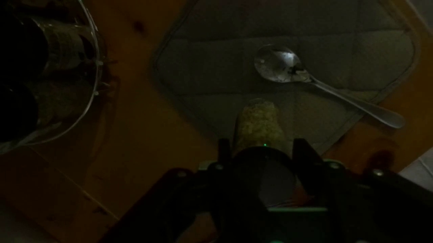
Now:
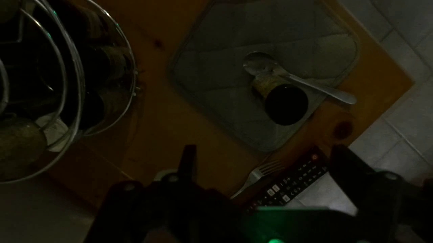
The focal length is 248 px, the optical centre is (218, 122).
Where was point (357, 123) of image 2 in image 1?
[401, 153]
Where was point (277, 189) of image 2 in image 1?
hidden
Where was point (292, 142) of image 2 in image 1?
hidden
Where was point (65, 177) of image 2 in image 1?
[10, 192]
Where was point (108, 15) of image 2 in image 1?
out of view
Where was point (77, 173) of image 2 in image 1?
[26, 189]
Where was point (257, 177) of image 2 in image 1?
hidden
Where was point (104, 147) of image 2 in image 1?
[61, 159]
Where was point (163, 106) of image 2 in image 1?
[142, 111]
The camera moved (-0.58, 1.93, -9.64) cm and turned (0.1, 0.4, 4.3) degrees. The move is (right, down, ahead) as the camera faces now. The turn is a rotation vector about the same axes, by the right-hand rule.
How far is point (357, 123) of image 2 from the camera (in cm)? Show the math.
Match in image 1: (401, 153)
Lens distortion: small
Corrected for the turn = (401, 153) rotated by (-0.1, -0.4, -4.3) degrees = (400, 140)
Parallax in x = 400 - 357 = 43 px
Pixels from centre = 400 - 218 = 182 px
Depth = (focal length * move right - pixels from centre * move ahead) / parallax = (248 * (-0.58) - 182 * (-9.64)) / 43 = (-143.84 - (-1754.48)) / 43 = 1610.64 / 43 = 37.5 cm
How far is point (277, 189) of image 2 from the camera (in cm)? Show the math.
Match in image 1: hidden, so can't triangulate
Estimated depth: about 39.6 cm
